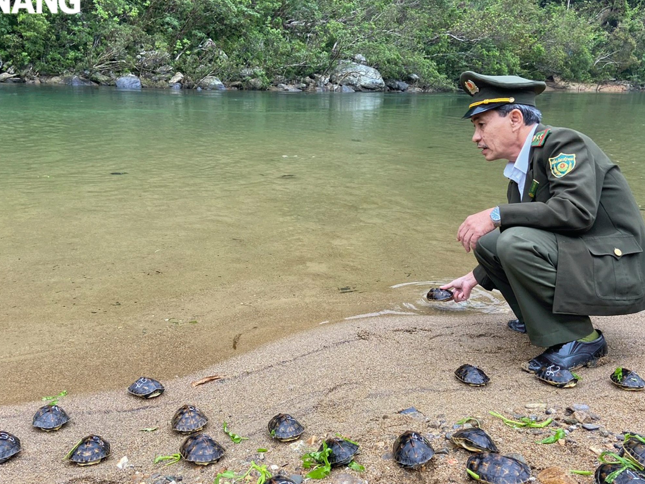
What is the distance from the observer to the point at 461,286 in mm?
3822

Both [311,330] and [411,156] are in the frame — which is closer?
[311,330]

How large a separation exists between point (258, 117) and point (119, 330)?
46.3 feet

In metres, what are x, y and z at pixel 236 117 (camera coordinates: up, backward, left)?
(3.92, -17.06, 2.72)

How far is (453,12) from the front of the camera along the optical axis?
127 ft

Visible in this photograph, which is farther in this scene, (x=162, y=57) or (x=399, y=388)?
(x=162, y=57)

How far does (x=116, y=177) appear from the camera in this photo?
8296mm

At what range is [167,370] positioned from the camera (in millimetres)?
3399

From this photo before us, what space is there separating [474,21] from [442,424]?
3988 centimetres

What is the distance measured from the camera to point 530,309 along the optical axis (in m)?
3.08

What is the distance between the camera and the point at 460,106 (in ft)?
81.9

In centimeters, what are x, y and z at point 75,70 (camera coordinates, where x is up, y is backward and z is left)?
(912, -2909, 1313)

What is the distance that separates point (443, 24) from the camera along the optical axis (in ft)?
127

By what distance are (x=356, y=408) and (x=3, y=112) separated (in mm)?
16545

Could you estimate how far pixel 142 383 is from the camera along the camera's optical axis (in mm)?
3095

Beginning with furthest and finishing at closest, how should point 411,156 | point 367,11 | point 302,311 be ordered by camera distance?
point 367,11
point 411,156
point 302,311

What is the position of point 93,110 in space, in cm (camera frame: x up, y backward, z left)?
(419, -1735, 731)

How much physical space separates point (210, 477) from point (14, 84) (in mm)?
30503

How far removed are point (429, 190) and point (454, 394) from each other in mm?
5567

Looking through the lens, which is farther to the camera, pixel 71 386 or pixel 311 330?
pixel 311 330

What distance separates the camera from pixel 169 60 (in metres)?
30.2

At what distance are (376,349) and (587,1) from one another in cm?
6578

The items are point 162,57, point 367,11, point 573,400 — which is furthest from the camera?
point 367,11
